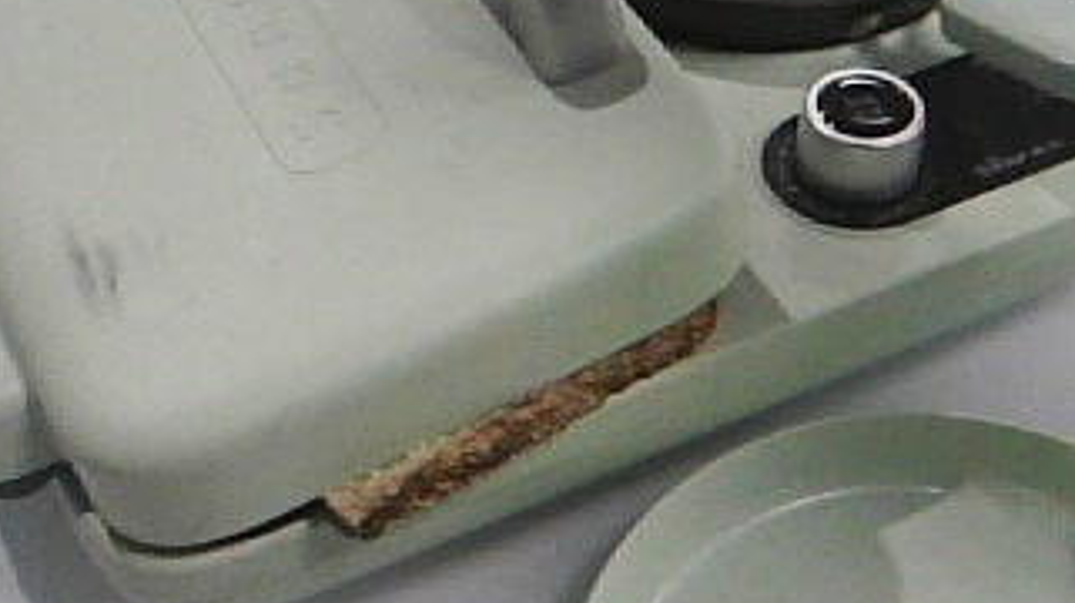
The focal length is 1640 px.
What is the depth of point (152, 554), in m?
0.361
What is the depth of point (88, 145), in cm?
38.0
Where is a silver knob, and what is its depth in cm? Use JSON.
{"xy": [858, 128], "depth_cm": 43.1}
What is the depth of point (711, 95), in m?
0.463
